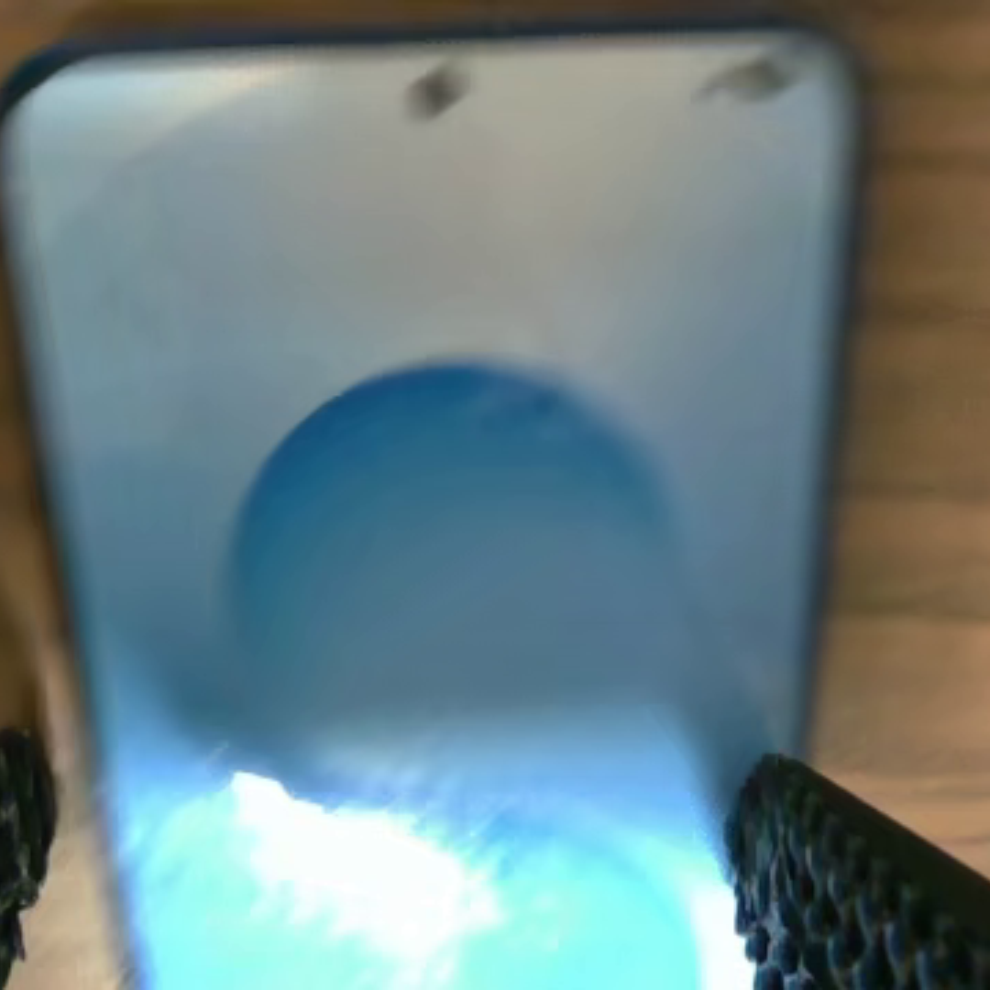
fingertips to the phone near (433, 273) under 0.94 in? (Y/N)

N.

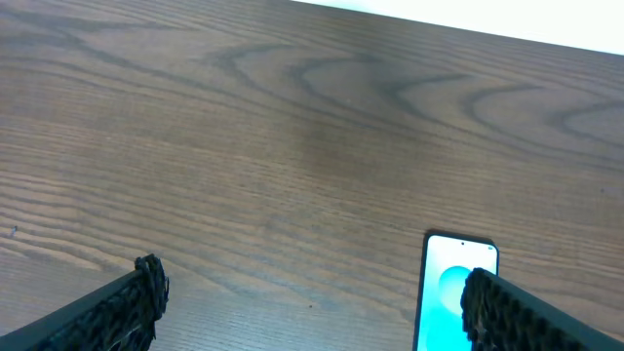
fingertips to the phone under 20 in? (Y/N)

Y.

